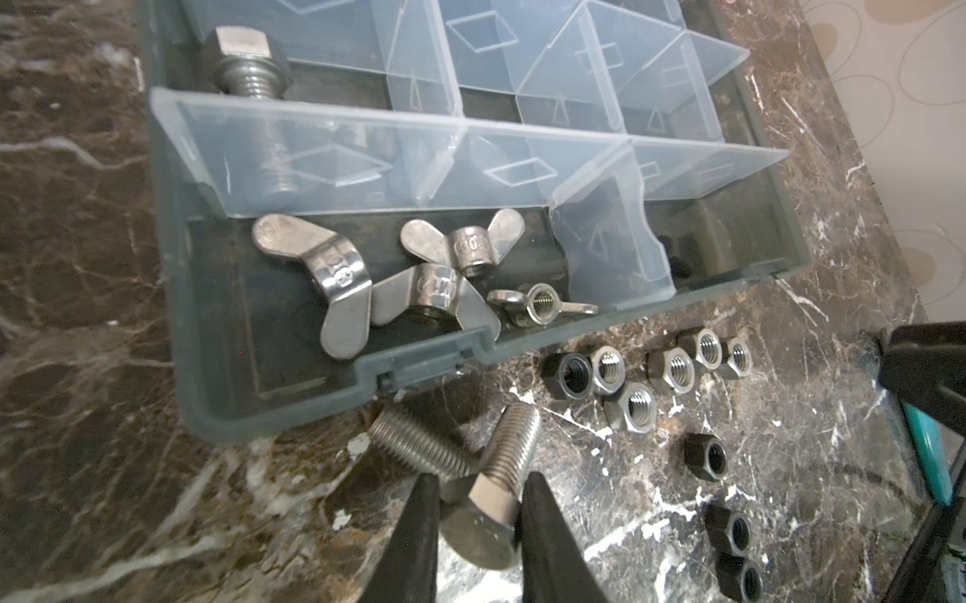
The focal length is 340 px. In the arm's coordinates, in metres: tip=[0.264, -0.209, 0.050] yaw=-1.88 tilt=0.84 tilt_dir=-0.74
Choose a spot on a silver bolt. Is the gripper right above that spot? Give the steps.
Silver bolt: at (397, 432)
Where the gripper would land: (476, 496)
Offset right in the image ~ -0.015 m
Offset up in the image ~ 0.014 m
Image right, in the arm's axes = (cos(yaw), sin(yaw)) = (cos(-1.88), sin(-1.88)) = (-0.304, -0.953)
Image up, in the arm's axes = (-sin(yaw), cos(yaw)) = (0.953, -0.304)
Move = offset right * image right + offset up * image up = -0.015 * (-0.304, -0.953) + 0.014 * (0.953, -0.304) = (0.018, 0.010) m
Target = tip + move = (0.264, -0.209) + (0.018, 0.010) = (0.282, -0.199) m
Length of the move = sqrt(0.018**2 + 0.010**2) = 0.021 m
Lined up (within 0.02 m)? 0.021 >= 0.02, so no
